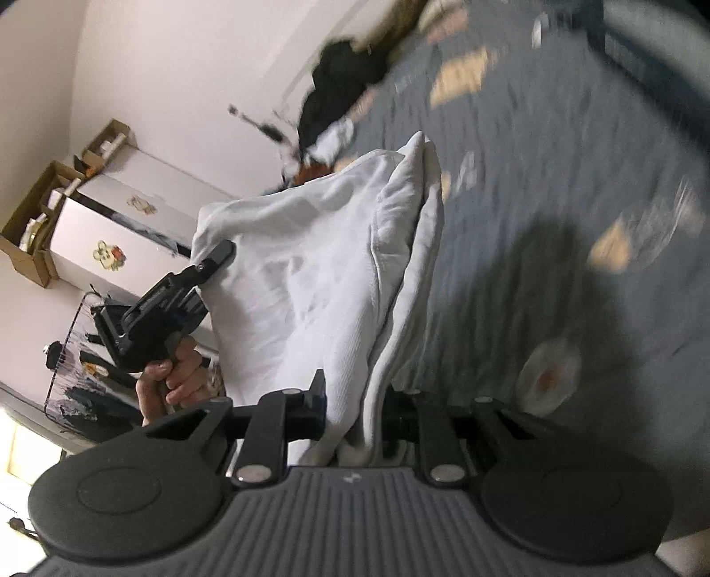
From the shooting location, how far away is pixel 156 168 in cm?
228.5

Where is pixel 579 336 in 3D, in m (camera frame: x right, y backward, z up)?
(0.218, -0.262, -0.035)

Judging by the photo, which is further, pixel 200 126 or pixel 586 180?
pixel 200 126

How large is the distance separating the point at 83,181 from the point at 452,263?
2644mm

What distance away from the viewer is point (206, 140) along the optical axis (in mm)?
2171

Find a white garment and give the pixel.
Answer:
(320, 266)

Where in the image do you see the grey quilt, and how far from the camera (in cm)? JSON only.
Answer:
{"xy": [555, 187], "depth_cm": 34.7}

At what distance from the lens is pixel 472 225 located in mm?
458

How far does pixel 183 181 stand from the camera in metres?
2.429

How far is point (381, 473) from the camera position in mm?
61

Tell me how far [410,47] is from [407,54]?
0.055m

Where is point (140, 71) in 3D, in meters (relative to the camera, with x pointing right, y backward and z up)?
(-1.525, -1.577, 1.644)

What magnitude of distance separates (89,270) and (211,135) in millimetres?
1335

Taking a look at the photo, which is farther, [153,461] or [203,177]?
[203,177]

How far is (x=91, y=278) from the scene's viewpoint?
1.809 m

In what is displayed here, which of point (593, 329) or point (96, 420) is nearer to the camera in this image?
point (593, 329)

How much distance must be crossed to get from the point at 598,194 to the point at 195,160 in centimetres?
279.9

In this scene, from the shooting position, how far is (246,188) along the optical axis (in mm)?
2603

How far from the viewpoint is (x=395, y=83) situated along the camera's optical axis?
1056 millimetres
